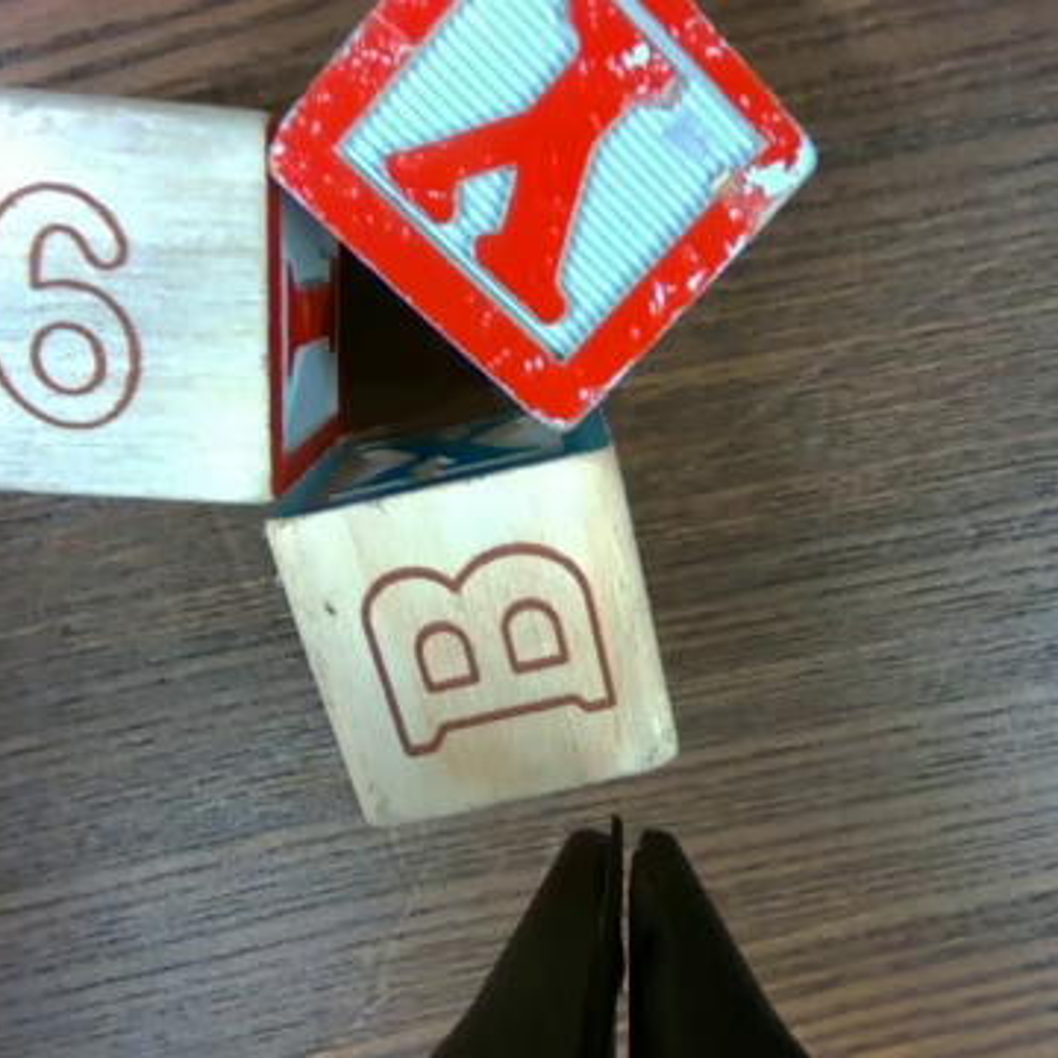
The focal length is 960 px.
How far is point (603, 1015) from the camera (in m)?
0.065
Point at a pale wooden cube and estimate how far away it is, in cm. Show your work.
Pixel: (89, 365)
Edge pixels: (65, 493), (89, 96)
Span in the image = √((89 - 65)² + (493 - 96)²) = 398 px
Actual span ≈ 2.9 cm
Distance = focal length · actual span / span in the image = 960 · 2.9 / 398 = 7.0 cm
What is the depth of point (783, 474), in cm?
11.0
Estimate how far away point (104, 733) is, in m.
0.112
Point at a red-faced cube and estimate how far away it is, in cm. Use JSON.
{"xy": [548, 151], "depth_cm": 7.0}
